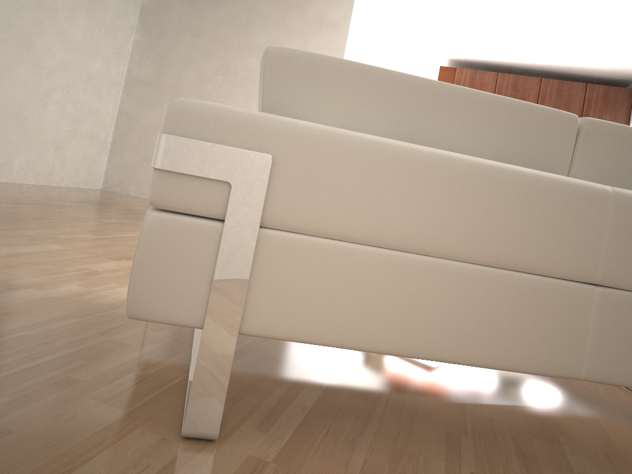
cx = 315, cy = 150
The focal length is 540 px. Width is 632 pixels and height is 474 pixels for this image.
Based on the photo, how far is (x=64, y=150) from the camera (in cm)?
546

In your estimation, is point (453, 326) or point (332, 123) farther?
point (332, 123)

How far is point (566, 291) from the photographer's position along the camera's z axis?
1.06 metres

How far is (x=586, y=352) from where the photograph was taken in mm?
1063

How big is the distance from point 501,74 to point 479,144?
738 centimetres

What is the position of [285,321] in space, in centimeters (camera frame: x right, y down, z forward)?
(-5, 30, 95)

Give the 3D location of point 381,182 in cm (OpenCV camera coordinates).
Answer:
(12, 6, 99)

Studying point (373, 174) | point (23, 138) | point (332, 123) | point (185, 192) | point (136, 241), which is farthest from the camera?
point (23, 138)

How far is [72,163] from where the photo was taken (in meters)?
5.60

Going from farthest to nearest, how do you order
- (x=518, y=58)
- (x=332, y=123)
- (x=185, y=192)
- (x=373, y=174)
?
(x=518, y=58)
(x=332, y=123)
(x=373, y=174)
(x=185, y=192)

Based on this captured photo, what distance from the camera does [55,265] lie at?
2.01 meters

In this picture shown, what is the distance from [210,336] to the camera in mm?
924

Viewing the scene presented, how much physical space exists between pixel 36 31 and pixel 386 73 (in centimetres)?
466

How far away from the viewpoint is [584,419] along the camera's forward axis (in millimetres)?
1413

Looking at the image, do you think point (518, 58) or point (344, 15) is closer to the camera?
point (344, 15)

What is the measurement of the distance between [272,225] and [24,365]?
0.61 m

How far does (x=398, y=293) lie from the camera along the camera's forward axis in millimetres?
993

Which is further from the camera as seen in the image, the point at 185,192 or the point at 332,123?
the point at 332,123

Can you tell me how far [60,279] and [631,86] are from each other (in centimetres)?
821

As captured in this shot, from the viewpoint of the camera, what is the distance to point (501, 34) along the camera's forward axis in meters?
6.80

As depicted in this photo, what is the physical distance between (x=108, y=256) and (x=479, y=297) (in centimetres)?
182

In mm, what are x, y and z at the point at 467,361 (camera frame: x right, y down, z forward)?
(284, 396, 1014)

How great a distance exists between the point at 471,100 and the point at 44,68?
4837mm
